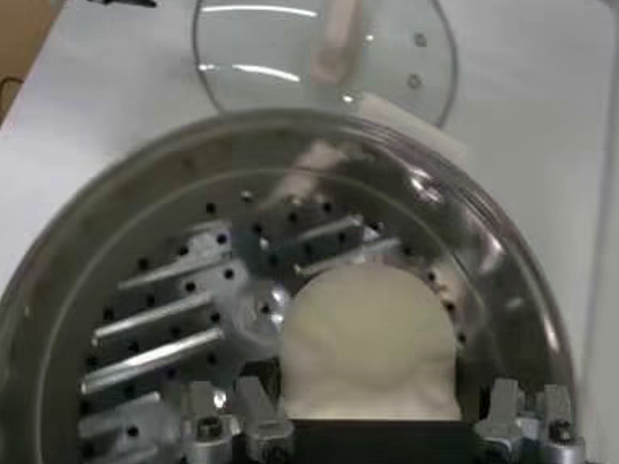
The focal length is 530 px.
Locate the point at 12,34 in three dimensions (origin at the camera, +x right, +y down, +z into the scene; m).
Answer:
(-0.715, -0.475, 1.332)

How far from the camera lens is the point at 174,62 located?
538 mm

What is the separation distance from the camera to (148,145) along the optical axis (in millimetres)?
279

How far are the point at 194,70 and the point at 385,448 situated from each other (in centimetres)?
46.8

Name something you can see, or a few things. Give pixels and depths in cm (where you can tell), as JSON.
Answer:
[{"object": "steamer", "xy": [143, 349], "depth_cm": 32.0}, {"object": "bun", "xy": [369, 349], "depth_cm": 22.6}, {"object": "glass lid", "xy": [324, 26]}]

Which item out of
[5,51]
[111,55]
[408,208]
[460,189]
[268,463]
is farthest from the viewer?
[5,51]

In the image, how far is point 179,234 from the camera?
343mm

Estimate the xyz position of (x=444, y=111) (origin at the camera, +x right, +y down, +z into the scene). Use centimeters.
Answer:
(14.6, -13.0, 57.0)

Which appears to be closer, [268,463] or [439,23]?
[268,463]

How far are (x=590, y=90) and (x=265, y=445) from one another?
63.1cm

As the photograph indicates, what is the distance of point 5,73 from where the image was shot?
130.4 centimetres

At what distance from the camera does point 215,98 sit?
53.2cm

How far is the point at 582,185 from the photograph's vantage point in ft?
1.895

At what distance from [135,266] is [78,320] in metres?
0.044

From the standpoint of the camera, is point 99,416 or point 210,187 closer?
point 99,416

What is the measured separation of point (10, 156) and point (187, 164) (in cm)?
26.6

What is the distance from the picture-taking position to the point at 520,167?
0.570 metres

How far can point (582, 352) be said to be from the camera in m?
0.523
